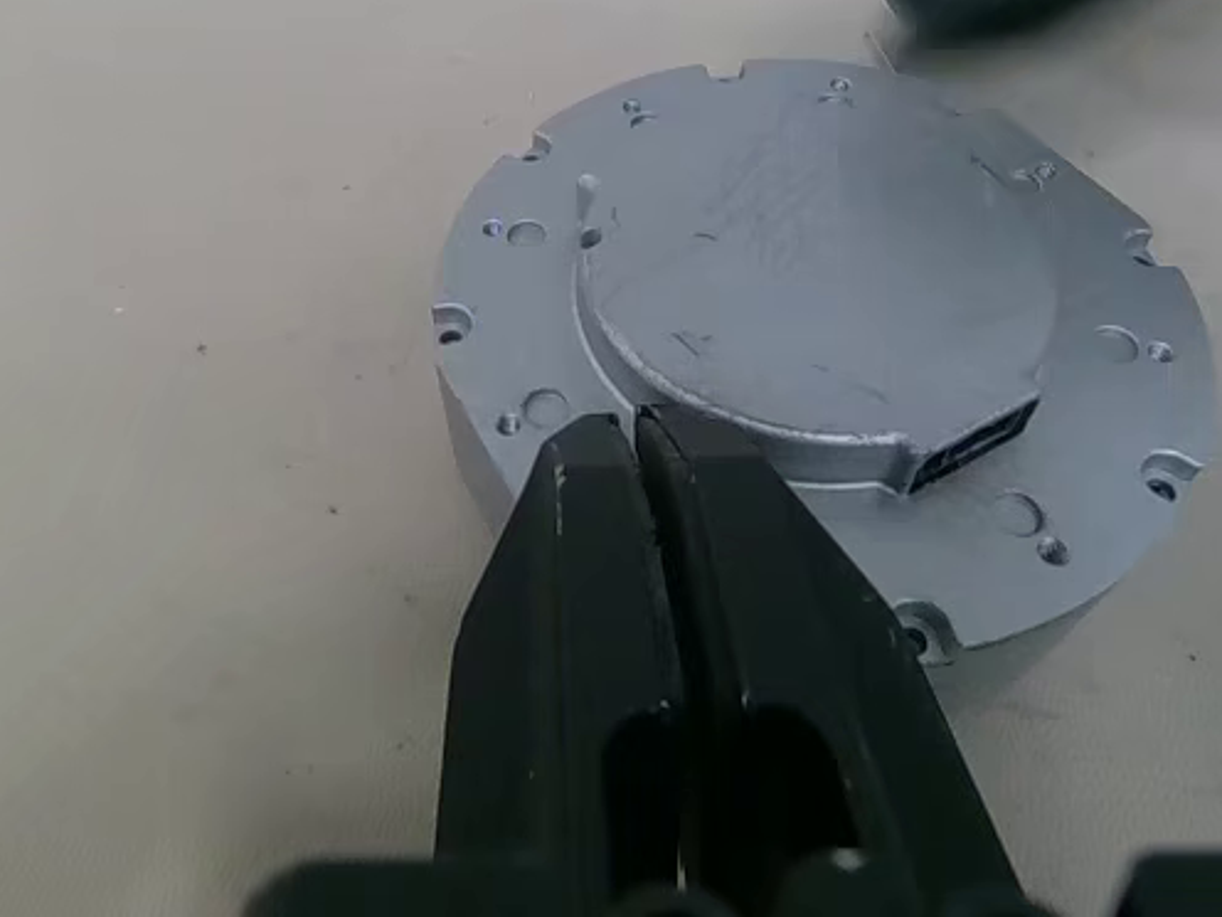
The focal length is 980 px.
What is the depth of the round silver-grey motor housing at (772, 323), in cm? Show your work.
Real size ≈ 9.2 cm
Edges: (454, 222), (1208, 461)
Size in the image = √((1208 - 454)² + (461 - 222)²) = 791 px
Distance = focal length × real size / size in the image = 980 × 9.2 / 791 = 11.4 cm
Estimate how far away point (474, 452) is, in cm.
11.7
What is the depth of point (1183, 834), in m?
0.111
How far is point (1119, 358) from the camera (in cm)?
11.5
